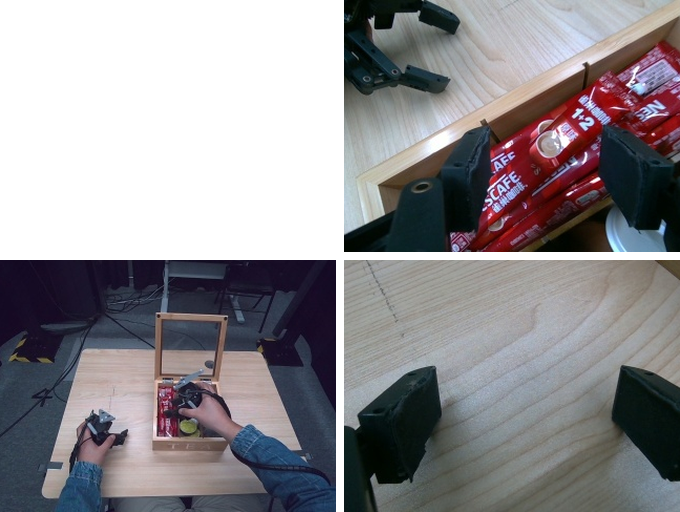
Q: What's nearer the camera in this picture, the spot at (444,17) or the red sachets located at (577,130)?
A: The red sachets located at (577,130).
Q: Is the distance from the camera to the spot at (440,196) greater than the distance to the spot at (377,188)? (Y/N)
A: N.
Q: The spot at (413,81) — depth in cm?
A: 21.4 cm.
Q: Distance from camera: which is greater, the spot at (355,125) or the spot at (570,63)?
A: The spot at (355,125).
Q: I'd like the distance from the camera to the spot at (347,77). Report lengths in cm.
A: 19.4 cm.
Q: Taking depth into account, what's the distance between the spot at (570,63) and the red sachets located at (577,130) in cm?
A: 4.3 cm.
